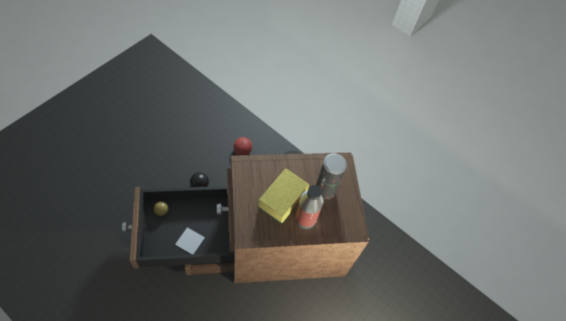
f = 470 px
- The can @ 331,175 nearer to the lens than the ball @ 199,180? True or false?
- True.
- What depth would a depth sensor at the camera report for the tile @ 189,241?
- Estimated at 1.24 m.
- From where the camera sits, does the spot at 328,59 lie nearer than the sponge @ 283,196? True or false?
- False.
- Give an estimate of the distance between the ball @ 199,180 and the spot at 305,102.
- My estimate is 1.17 m.
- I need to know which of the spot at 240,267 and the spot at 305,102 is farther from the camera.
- The spot at 305,102 is farther.
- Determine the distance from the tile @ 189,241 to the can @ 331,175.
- The distance is about 0.44 m.
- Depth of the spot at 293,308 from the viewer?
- About 1.28 m from the camera.
